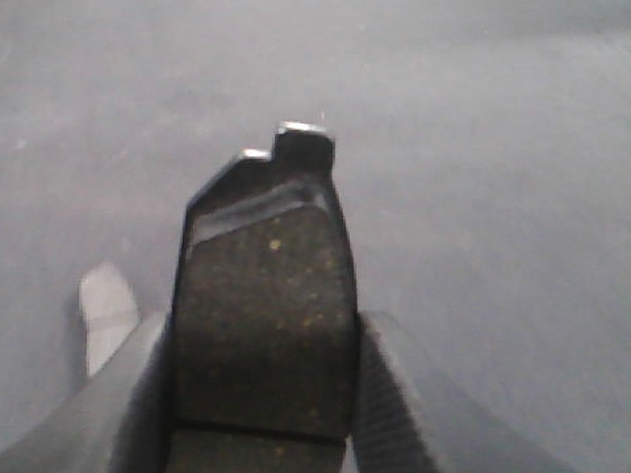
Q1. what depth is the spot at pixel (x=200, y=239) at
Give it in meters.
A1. It's roughly 0.116 meters from the lens.

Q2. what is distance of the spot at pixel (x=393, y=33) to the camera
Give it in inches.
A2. 31.1 inches or so.

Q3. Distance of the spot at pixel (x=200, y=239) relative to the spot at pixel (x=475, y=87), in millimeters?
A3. It's about 643 millimeters.

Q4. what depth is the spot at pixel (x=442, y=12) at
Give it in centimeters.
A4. It's 85.9 centimeters away.

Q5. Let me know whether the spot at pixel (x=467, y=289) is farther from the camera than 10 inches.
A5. yes

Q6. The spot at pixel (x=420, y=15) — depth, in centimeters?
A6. Approximately 84.3 centimeters.

